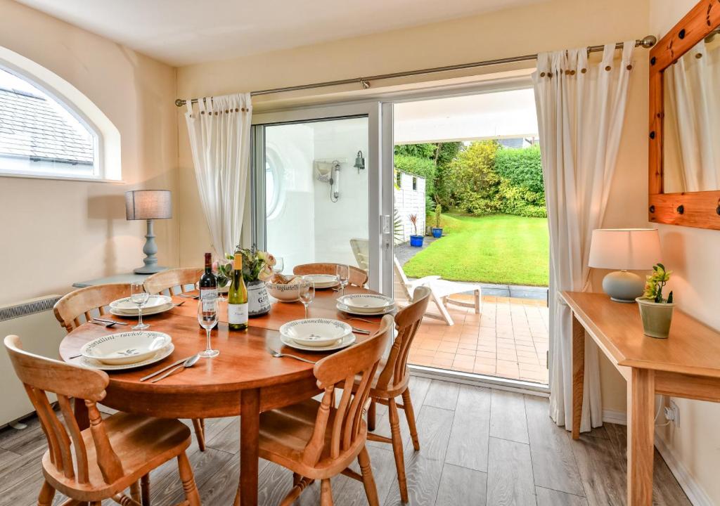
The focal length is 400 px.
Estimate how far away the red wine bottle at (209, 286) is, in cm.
155.7
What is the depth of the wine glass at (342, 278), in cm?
213.9
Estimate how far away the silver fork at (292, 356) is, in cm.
135.7
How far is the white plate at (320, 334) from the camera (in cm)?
155.2
